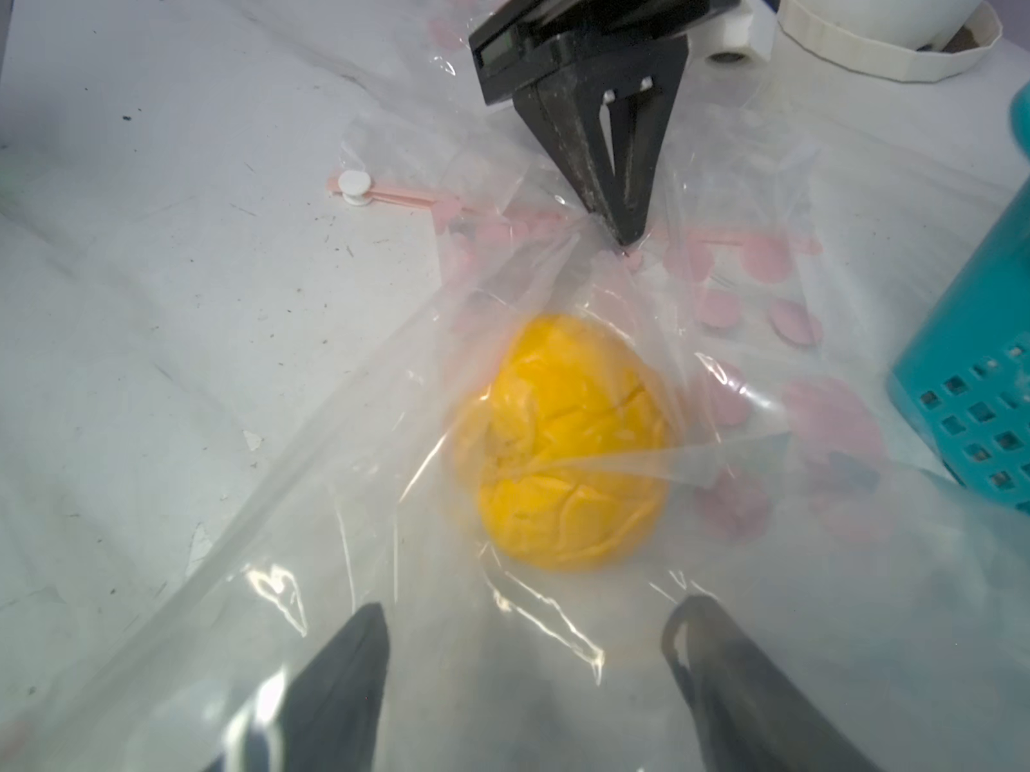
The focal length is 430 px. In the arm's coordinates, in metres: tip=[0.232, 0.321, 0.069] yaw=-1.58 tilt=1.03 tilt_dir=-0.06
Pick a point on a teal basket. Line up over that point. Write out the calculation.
Teal basket: pixel (1023, 384)
Going straight down, the gripper lands at: (521, 640)
Error right in the picture: about 0.150 m
Error up in the picture: about 0.063 m
Picture right, in the arm's axes = (cos(yaw), sin(yaw)) = (cos(-1.58), sin(-1.58)) = (-0.009, -1.000)
Picture up, in the arm's axes = (-sin(yaw), cos(yaw)) = (1.000, -0.009)
Move = error right * picture right + error up * picture up = 0.150 * (-0.009, -1.000) + 0.063 * (1.000, -0.009) = (0.062, -0.151) m
New position = tip + move = (0.232, 0.321) + (0.062, -0.151) = (0.294, 0.170) m
Distance to move = sqrt(0.062^2 + (-0.151)^2) = 0.163 m
Lined up to begin with (within 0.02 m)? 0.163 >= 0.02, so no
